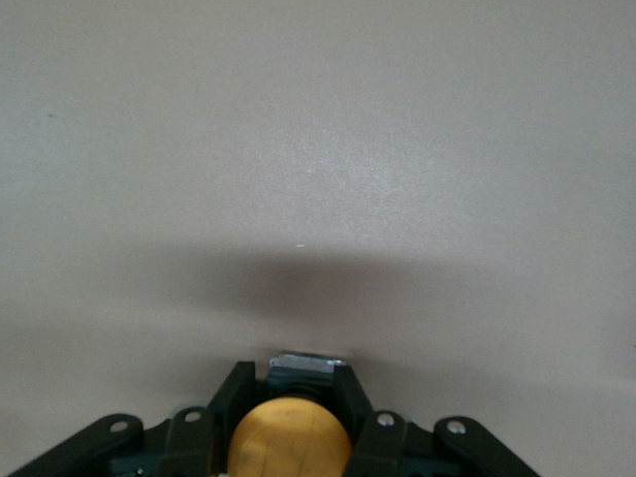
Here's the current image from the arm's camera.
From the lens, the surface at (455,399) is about 20.3 centimeters away.
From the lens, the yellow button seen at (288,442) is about 11.5 centimeters away.
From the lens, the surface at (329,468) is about 11.4 centimeters away.
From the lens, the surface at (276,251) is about 20.5 centimeters away.
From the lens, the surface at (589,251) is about 19.9 centimeters away.
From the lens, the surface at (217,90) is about 20.4 centimeters away.
